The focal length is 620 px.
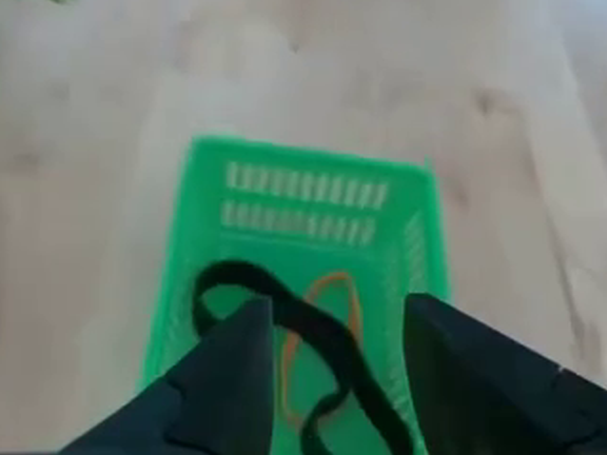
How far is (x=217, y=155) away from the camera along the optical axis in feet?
0.903

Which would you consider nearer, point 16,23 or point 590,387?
point 590,387

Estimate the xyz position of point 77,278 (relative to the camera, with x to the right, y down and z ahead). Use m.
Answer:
(-0.106, 0.024, 0.285)

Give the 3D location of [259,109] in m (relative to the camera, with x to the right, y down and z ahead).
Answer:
(-0.027, -0.071, 0.367)

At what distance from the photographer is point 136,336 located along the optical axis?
0.274 m

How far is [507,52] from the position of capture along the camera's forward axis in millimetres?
440

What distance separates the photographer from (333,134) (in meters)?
0.366

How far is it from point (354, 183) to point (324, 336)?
0.072 m

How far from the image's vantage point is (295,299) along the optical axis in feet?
0.966

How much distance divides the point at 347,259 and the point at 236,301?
62 millimetres

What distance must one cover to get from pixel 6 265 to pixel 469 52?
0.327 metres

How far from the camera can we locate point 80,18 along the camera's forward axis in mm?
388

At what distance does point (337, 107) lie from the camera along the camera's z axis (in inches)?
14.93

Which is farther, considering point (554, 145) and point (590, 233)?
point (554, 145)

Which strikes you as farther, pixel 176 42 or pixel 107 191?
pixel 176 42

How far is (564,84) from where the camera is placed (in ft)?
1.406

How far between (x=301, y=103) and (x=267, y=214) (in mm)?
103

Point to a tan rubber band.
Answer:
(318, 372)
